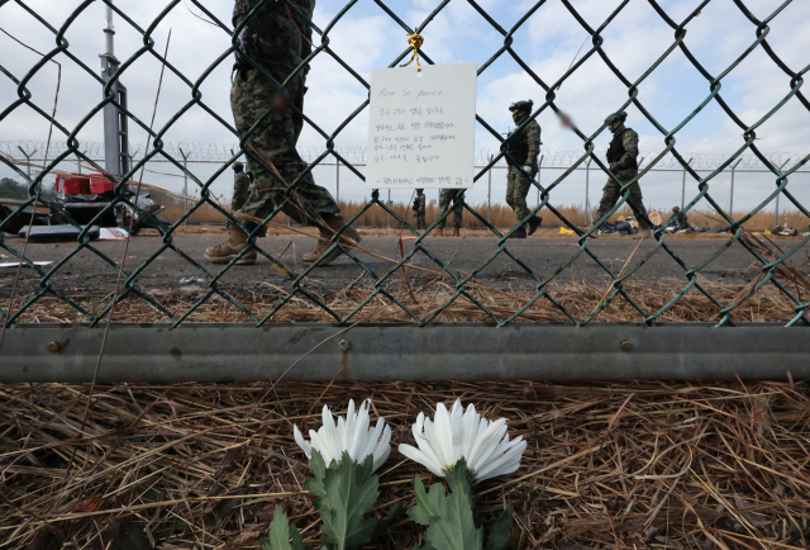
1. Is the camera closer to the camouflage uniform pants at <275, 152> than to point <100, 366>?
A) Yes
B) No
B
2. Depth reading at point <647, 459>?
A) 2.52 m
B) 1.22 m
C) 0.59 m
B
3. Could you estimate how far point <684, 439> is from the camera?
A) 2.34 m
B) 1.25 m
B
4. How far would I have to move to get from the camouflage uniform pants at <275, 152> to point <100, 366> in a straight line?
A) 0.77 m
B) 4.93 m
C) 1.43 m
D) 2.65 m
C
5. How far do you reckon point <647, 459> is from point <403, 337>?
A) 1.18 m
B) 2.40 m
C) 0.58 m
C
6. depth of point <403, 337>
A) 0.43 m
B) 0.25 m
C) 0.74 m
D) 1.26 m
D
